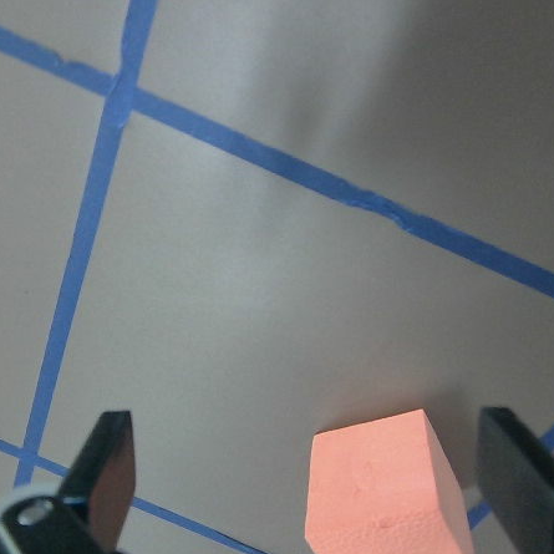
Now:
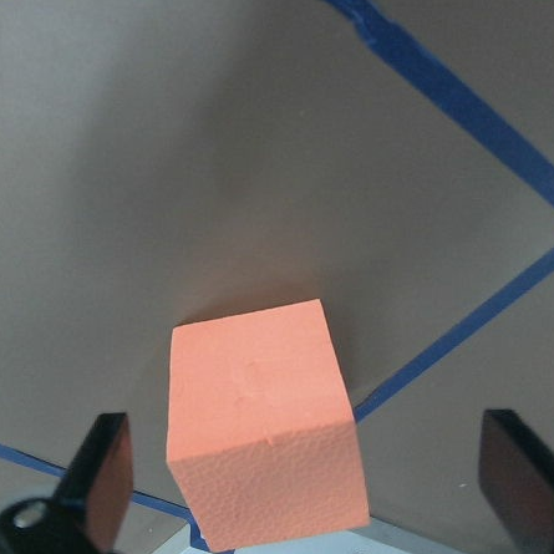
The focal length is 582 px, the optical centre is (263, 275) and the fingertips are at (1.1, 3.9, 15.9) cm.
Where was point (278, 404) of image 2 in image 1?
[385, 495]
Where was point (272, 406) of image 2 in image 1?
[380, 496]
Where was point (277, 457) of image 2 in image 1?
[385, 537]
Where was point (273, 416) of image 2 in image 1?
[380, 504]
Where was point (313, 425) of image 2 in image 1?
[407, 512]
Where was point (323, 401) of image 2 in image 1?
[417, 493]
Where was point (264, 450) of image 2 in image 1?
[374, 530]
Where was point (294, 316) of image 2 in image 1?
[401, 424]
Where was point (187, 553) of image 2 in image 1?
out of view
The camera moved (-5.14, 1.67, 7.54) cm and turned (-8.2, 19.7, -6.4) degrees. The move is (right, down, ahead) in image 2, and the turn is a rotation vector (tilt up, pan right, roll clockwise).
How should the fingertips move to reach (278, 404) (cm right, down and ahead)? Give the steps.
Match in image 1: (385, 495)
Lens distortion: small
Without the rotation = (385, 495) rotated by (8.2, -19.7, 6.4) degrees = (162, 403)
Parallax in x = 162 − 278 = -116 px
Pixels from centre = 162 − 263 = -101 px
Depth = (focal length × move right − pixels from centre × move ahead) / parallax = (582 × (-5.14) − (-101) × 7.54) / (-116) = (-2991.48 − (-761.54)) / (-116) = -2229.94 / (-116) = 19.2 cm
Right of the camera = (x − centre x) × depth / focal length = (278 − 263) × 19.2 / 582 = 0.5 cm
Down from the camera = (y − centre y) × depth / focal length = (404 − 275) × 19.2 / 582 = 4.3 cm
Offset = (right, down, depth) − fingertips = (0.5, 4.3, 19.2) − (1.1, 3.9, 15.9) = (-0.6, 0.4, 3.3) cm
Between the fingers? no
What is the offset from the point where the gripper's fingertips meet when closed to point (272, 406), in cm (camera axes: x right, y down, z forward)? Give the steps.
Match in image 1: (380, 496)
Lens distortion: small
Without the rotation = (380, 496) rotated by (8.2, -19.7, 6.4) degrees = (157, 404)
Parallax in x = 157 − 272 = -115 px
Pixels from centre = 157 − 263 = -106 px
Depth = (focal length × move right − pixels from centre × move ahead) / parallax = (582 × (-5.14) − (-106) × 7.54) / (-115) = (-2991.48 − (-799.24)) / (-115) = -2192.24 / (-115) = 19.1 cm
Right of the camera = (x − centre x) × depth / focal length = (272 − 263) × 19.1 / 582 = 0.3 cm
Down from the camera = (y − centre y) × depth / focal length = (406 − 275) × 19.1 / 582 = 4.3 cm
Offset = (right, down, depth) − fingertips = (0.3, 4.3, 19.1) − (1.1, 3.9, 15.9) = (-0.8, 0.4, 3.2) cm
Between the fingers? no
